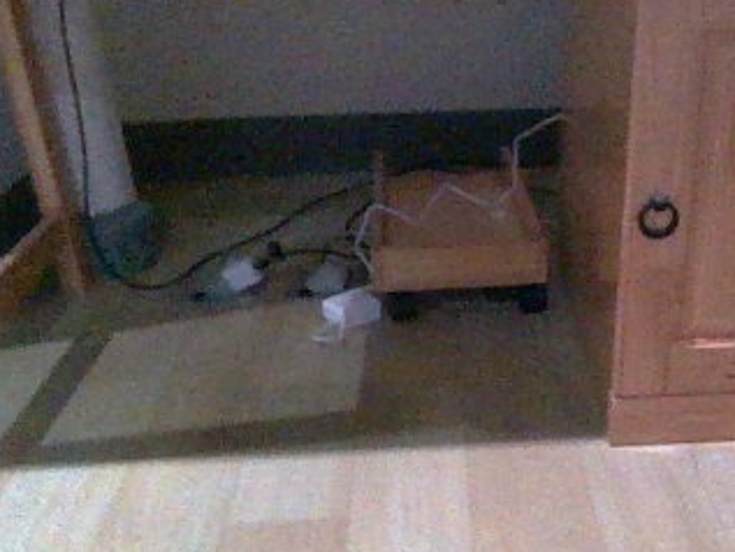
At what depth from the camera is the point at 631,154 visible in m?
0.901

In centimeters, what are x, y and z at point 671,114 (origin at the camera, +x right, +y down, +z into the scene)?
(29.2, -15.6, 88.0)

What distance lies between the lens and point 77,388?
1.267 metres

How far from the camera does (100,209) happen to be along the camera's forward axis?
5.300ft

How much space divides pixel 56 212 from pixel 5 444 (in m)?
0.443

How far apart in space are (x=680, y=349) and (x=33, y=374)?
33.68 inches

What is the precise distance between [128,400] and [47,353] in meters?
0.199

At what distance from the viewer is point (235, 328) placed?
4.529 feet

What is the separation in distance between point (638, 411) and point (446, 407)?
0.793 ft

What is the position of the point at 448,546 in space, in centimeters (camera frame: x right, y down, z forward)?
(8.0, 27.0, 90.2)

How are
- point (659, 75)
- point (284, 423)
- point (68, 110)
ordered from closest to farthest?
point (659, 75) → point (284, 423) → point (68, 110)

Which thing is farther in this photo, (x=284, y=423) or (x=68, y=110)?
(x=68, y=110)

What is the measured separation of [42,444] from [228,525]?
0.305 meters

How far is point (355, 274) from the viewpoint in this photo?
4.894ft

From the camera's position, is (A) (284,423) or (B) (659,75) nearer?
(B) (659,75)

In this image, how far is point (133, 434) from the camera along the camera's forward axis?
115.4cm

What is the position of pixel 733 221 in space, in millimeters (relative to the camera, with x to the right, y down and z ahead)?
(374, -58, 914)

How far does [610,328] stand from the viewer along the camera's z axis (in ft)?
3.306

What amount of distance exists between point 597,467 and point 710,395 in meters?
0.154

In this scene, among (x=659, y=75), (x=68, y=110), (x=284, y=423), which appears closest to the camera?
(x=659, y=75)

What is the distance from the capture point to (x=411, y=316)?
1358mm

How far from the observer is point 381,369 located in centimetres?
122.8
